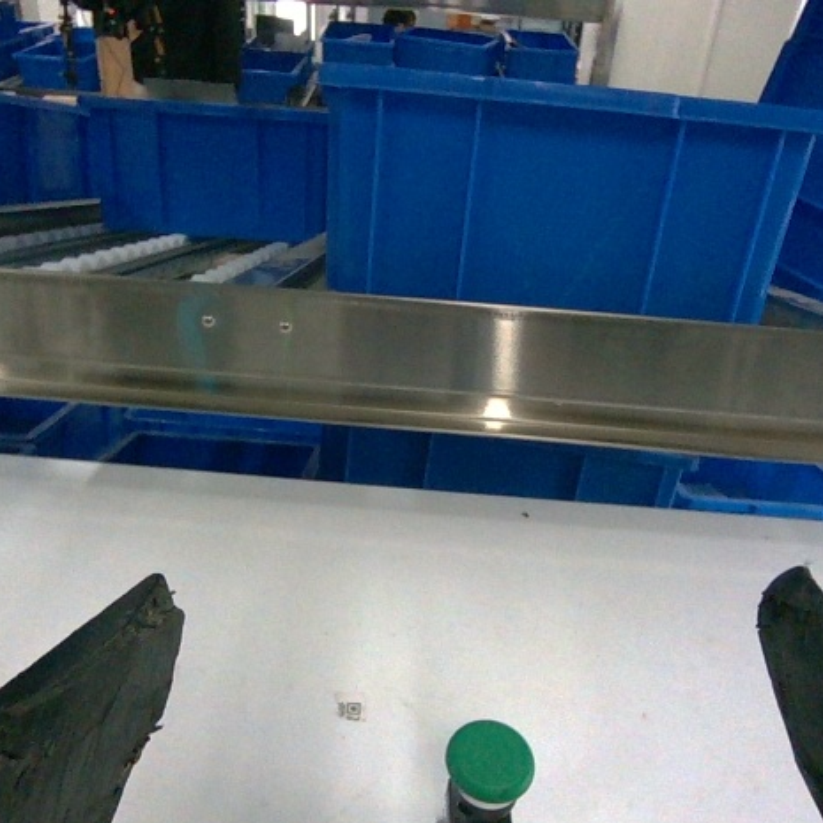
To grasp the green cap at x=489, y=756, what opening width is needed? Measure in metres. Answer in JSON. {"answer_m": 0.037}
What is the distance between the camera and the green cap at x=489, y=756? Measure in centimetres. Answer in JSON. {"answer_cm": 30.2}
